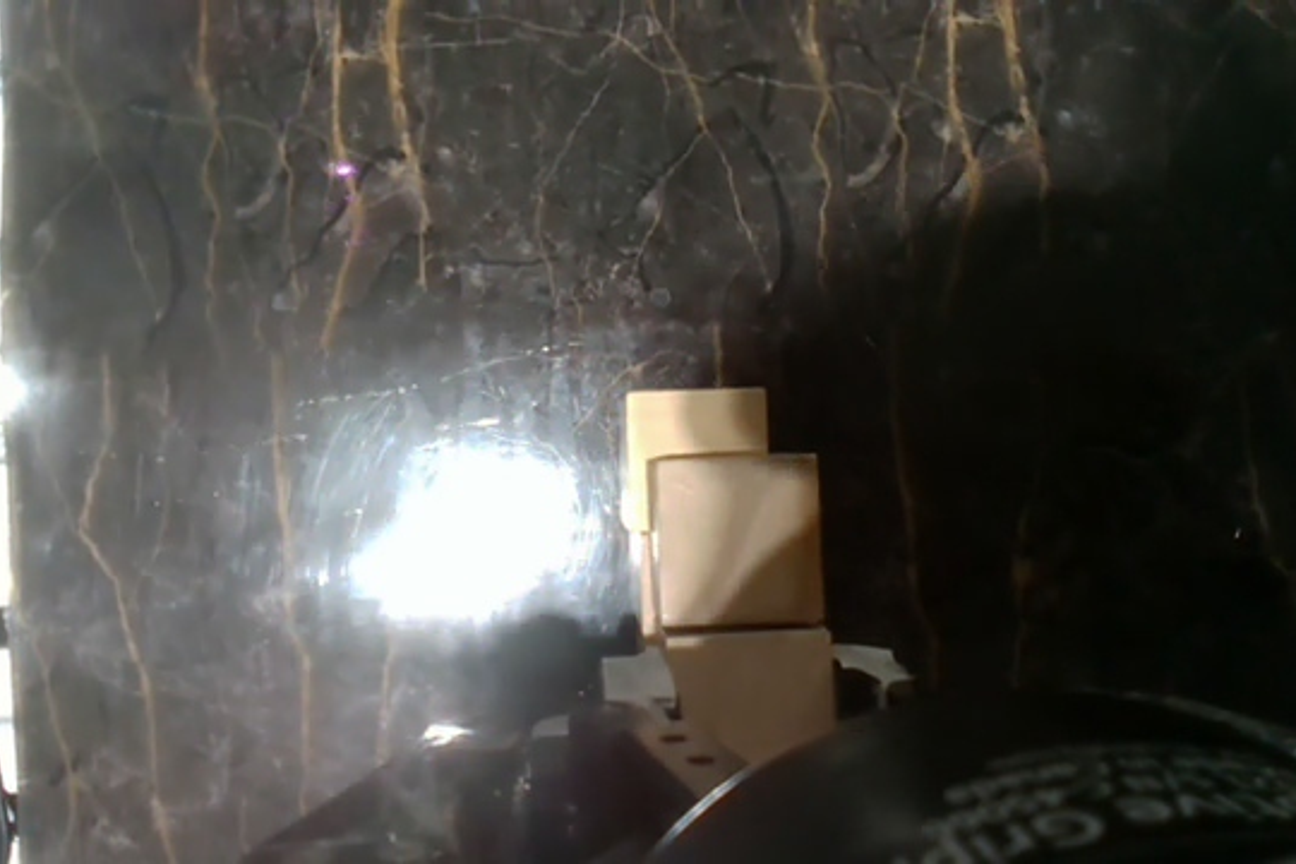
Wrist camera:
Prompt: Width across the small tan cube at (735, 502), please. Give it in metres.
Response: 0.030 m.

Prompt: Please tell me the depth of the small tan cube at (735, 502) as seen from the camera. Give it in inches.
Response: 7.7 in.

